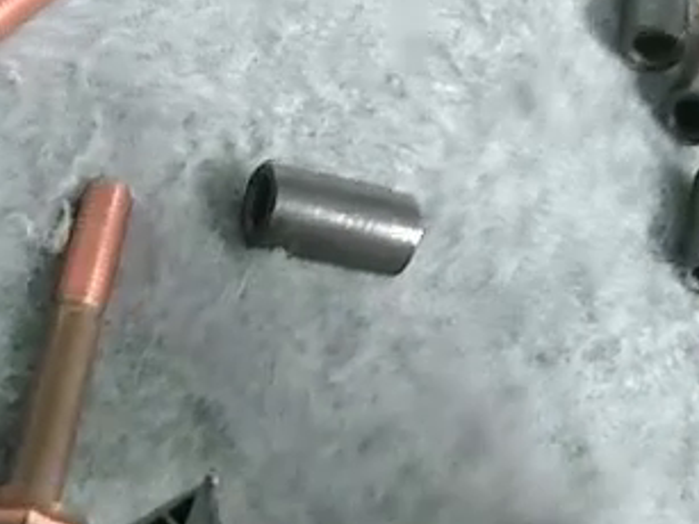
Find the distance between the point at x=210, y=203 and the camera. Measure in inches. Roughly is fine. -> About 8 inches
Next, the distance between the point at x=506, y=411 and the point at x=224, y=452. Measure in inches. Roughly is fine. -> About 3 inches
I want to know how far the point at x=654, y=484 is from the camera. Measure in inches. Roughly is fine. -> About 9 inches
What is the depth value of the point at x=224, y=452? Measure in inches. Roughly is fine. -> About 7 inches
